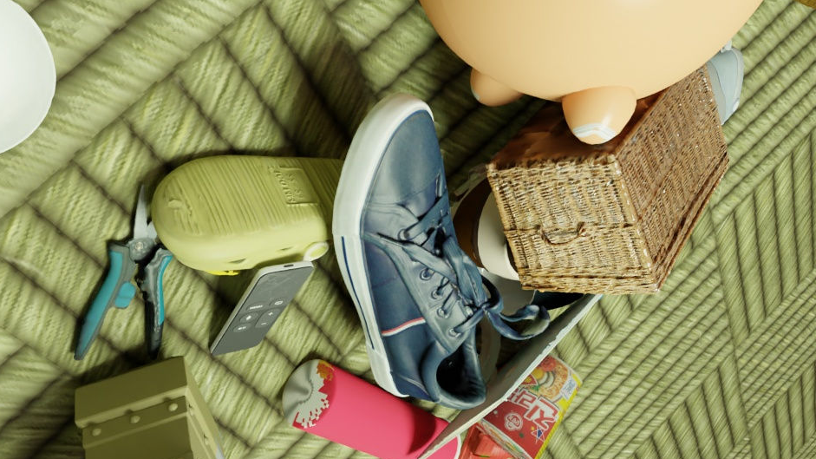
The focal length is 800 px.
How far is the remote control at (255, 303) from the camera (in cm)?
64.3
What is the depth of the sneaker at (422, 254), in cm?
62.4
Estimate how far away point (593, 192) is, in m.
0.564
